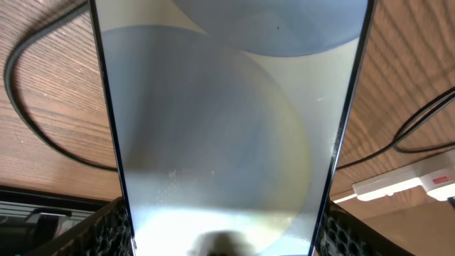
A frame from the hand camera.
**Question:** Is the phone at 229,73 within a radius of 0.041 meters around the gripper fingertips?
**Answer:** no

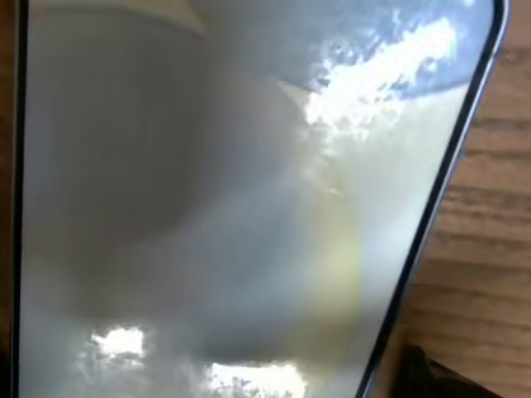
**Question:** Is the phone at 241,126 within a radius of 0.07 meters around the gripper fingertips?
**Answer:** yes

